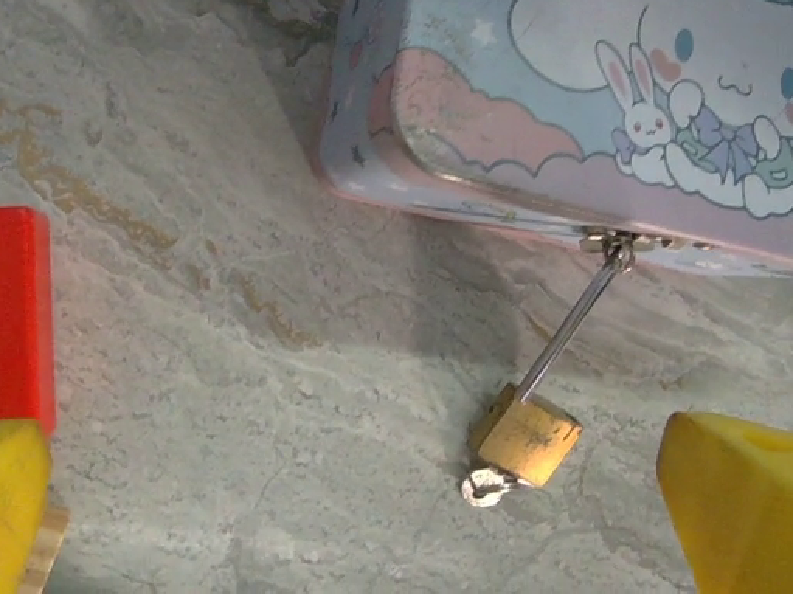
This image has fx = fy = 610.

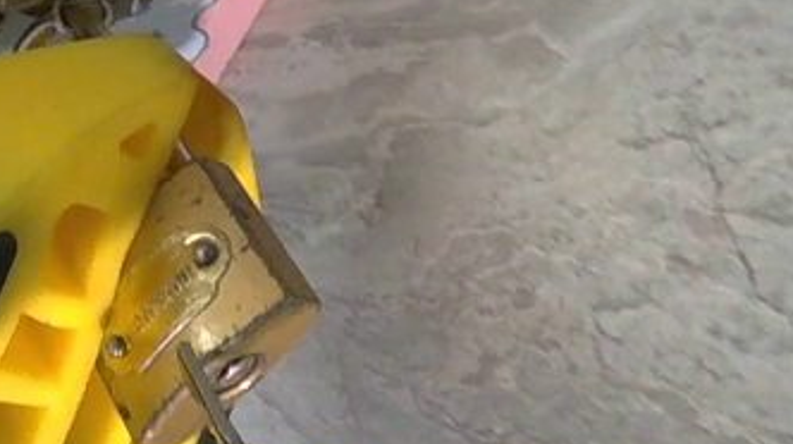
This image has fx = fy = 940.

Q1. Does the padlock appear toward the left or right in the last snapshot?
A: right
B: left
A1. B

